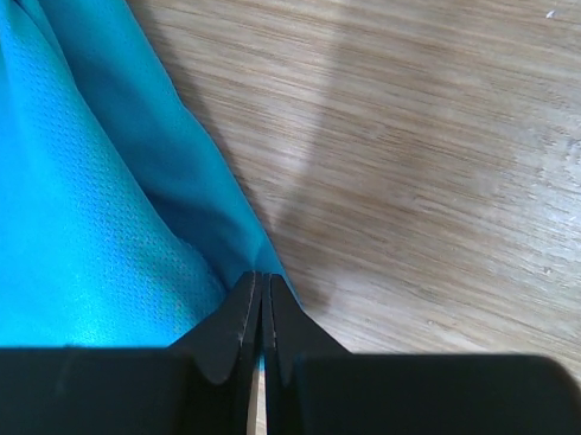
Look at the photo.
Operator: Please verify whether the lens is less than 10 centimeters from pixel column 508, row 340. Yes or no?
Robot: No
Operator: Depth of pixel column 467, row 59 from the viewer? Roughly is fine.
Robot: Around 12 centimeters
Operator: What distance is there between pixel column 510, row 12 and pixel column 401, row 218? Roughly is fine.
Robot: Around 6 centimeters
Operator: Is pixel column 401, row 218 less than 5.9 centimeters away from where the picture was taken? Yes or no?
Robot: No
Operator: I want the one farther from the camera, pixel column 510, row 12 or pixel column 540, row 311.
Robot: Pixel column 540, row 311
Operator: Estimate the camera's range to pixel column 508, row 20. Roughly is fine.
Robot: Around 11 centimeters
Operator: Please report the distance between the lens and pixel column 12, row 42. Roughly is fine.
Robot: Around 12 centimeters
Operator: Distance between pixel column 540, row 311 and pixel column 12, row 42 please
Roughly is fine.
Robot: Around 17 centimeters
